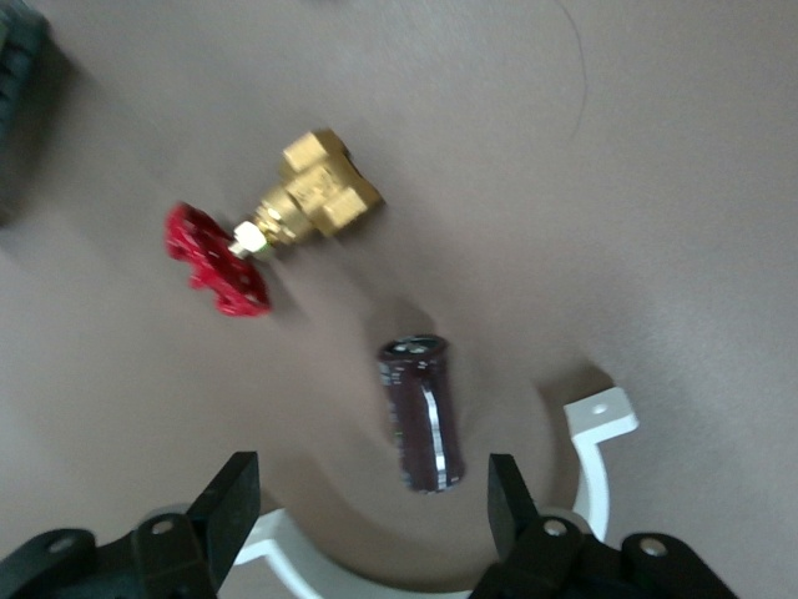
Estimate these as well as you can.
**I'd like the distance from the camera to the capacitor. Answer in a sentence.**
It's 0.196 metres away.

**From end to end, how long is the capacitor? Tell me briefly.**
Maybe 0.066 metres.

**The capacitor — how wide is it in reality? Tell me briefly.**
Around 0.025 metres, I'd say.

